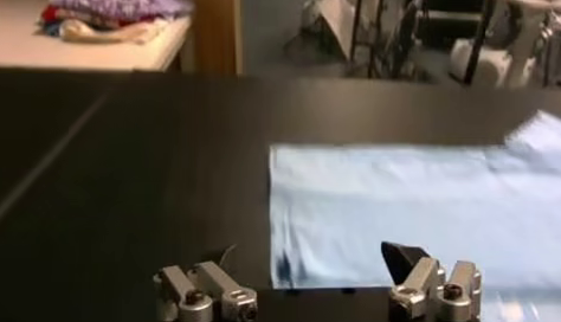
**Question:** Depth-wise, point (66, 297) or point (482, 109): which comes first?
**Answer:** Should be point (66, 297).

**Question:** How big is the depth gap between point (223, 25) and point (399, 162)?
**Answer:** Around 608 mm deeper.

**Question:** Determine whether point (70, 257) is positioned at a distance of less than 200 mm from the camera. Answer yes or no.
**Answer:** no

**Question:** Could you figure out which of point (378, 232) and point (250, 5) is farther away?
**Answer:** Point (250, 5) is deeper.

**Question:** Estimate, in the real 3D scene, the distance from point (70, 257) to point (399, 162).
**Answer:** 353 mm

